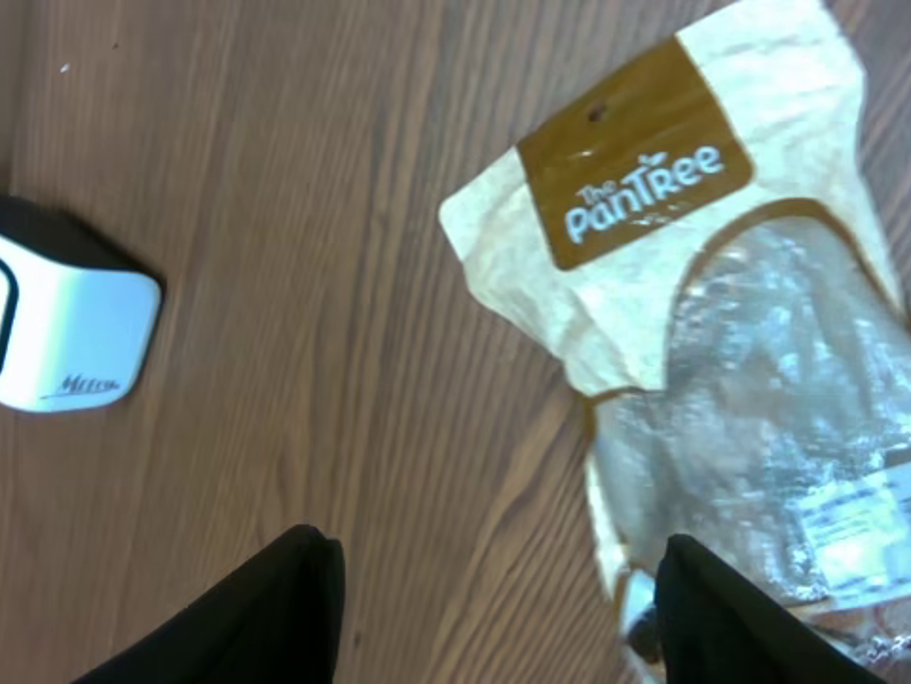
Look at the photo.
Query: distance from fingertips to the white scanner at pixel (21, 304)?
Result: Looks like 0.318 metres.
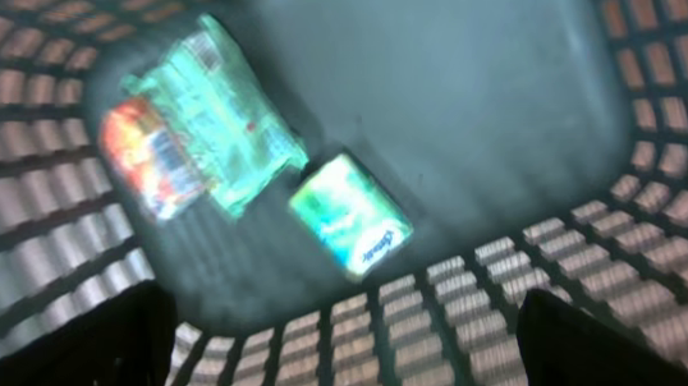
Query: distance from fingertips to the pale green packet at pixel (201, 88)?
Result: Looks like 0.224 metres.
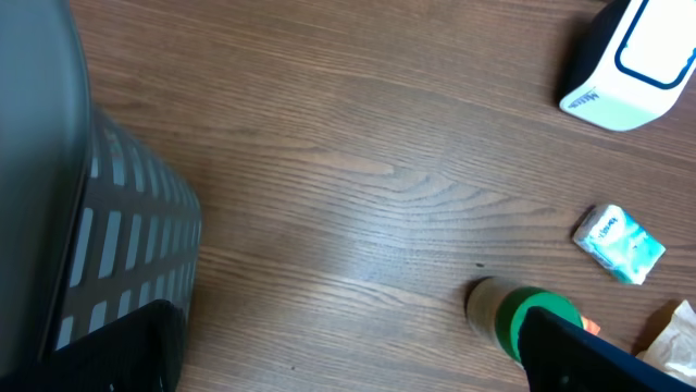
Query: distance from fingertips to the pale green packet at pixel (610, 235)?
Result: Looks like 0.381 metres.
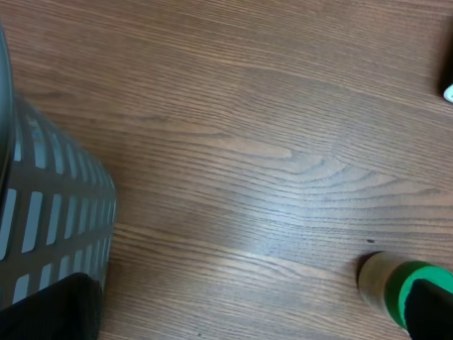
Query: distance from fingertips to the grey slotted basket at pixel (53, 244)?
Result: Looks like 0.125 metres.
